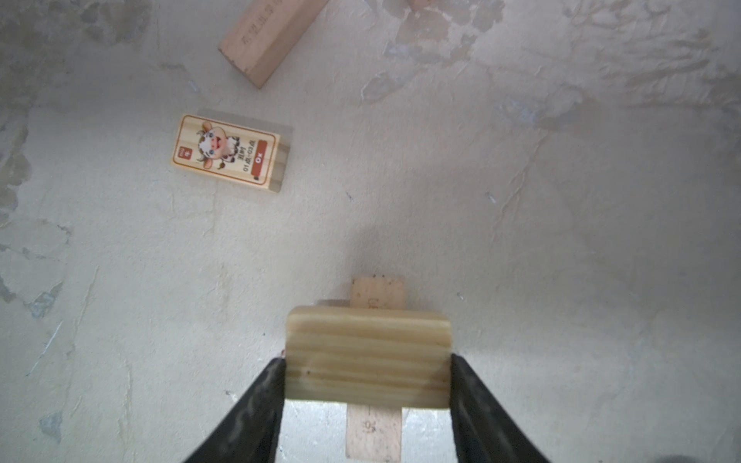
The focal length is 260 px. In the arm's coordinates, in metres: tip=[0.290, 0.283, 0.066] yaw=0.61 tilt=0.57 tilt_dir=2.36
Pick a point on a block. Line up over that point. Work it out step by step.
Block: pixel (274, 23)
Where the gripper would land: (363, 376)
Error right in the image ≈ -0.053 m
Error up in the image ≈ 0.160 m
Image right, in the arm's axes = (cos(yaw), sin(yaw)) = (cos(0.61), sin(0.61)) = (0.820, 0.573)
Image up, in the arm's axes = (-sin(yaw), cos(yaw)) = (-0.573, 0.820)
Move = error right * image right + error up * image up = -0.053 * (0.820, 0.573) + 0.160 * (-0.573, 0.820) = (-0.135, 0.101) m
Target = tip + move = (0.290, 0.283) + (-0.135, 0.101) = (0.155, 0.384) m
Distance to move = sqrt((-0.135)^2 + 0.101^2) = 0.169 m
Lined up already (within 0.02 m)? 0.169 >= 0.02, so no
